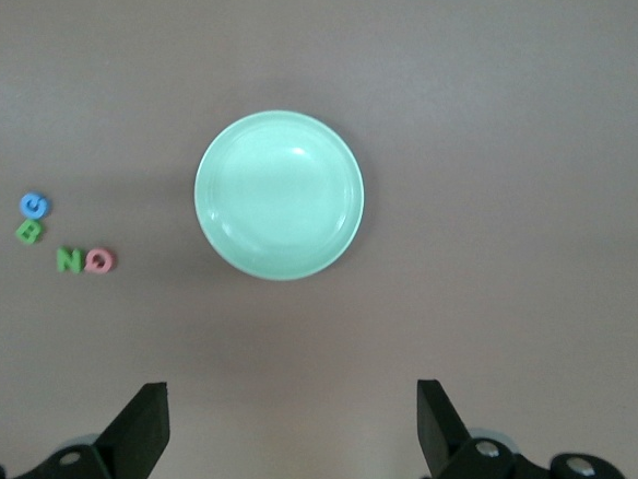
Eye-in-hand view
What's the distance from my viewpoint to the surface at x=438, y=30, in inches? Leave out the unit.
18.3
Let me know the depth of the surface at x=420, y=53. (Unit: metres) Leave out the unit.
0.473
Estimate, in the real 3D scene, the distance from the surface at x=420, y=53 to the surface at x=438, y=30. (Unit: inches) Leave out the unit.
1.2
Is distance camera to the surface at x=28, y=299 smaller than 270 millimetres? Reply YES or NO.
NO
